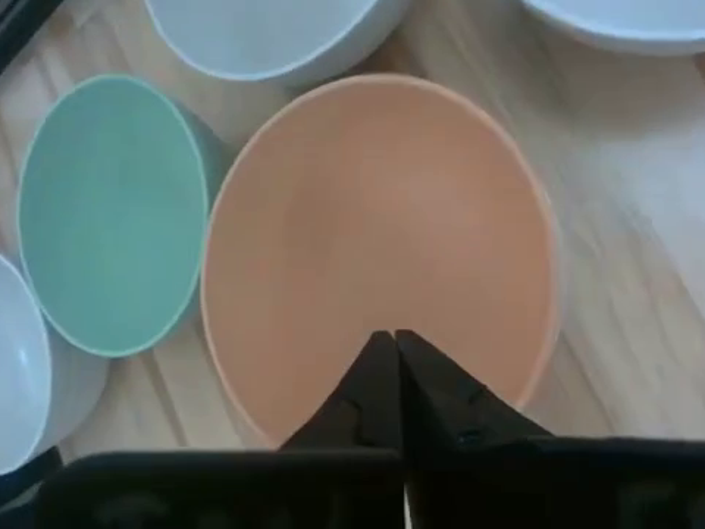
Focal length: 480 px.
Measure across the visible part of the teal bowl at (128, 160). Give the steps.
True size: about 14.9 cm
Edge pixels: (83, 348), (145, 85)
Size in pixels = sqrt((145 - 83)^2 + (348 - 85)^2) = 270 px
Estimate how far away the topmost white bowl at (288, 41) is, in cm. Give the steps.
True size: about 10.7 cm
Edge pixels: (166, 42), (381, 42)
Size in pixels = 381 - 166 = 215 px
Depth = focal length * true size / size in pixels = 480 * 10.7 / 215 = 23.9 cm
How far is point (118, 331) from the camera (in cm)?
26.4
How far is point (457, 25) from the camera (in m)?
0.245
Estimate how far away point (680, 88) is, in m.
0.204
